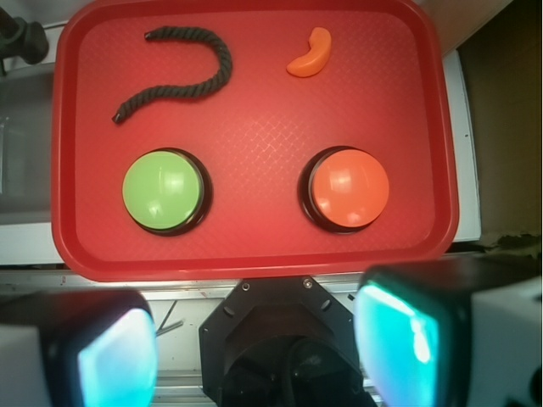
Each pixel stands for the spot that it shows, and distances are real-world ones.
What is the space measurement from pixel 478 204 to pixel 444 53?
0.173m

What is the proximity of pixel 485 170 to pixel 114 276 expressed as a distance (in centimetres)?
40.0

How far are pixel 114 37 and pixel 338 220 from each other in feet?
1.002

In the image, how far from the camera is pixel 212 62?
29.1 cm

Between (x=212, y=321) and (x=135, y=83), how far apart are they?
25.5 centimetres

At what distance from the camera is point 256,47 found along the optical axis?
292mm

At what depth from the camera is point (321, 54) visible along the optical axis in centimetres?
28.1

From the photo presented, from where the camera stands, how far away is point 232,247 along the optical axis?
28.1 cm

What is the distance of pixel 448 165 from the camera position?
0.278 m

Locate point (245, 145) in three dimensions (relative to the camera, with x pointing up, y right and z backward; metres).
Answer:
(0.063, -0.013, -0.286)

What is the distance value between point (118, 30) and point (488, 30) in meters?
0.394

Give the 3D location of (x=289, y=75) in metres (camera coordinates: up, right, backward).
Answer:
(0.140, 0.034, -0.291)

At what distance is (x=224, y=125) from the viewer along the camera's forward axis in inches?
11.27

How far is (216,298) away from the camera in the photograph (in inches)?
10.99

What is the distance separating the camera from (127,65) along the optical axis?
0.289 meters

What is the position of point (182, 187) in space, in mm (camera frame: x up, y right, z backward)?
(17, -66, -248)

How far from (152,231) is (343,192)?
17.9cm

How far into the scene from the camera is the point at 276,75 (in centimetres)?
29.1
